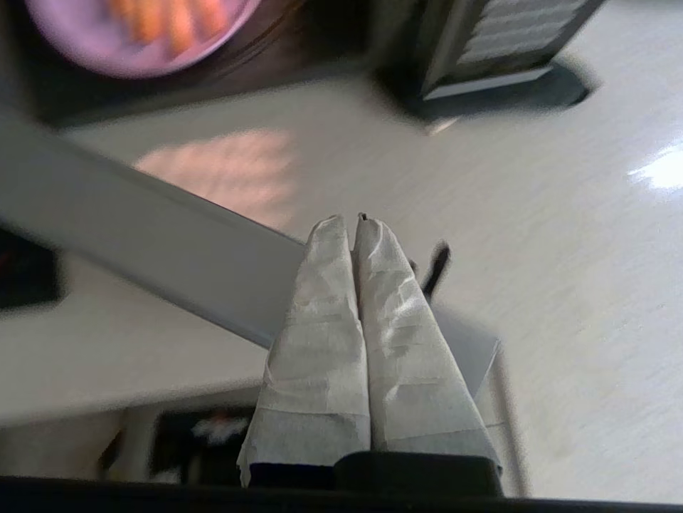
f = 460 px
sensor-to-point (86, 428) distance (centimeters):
41.1
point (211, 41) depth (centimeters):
38.8
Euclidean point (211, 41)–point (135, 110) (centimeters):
9.9
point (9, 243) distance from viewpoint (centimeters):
42.1
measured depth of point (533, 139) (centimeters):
42.7
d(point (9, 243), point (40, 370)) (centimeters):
12.8
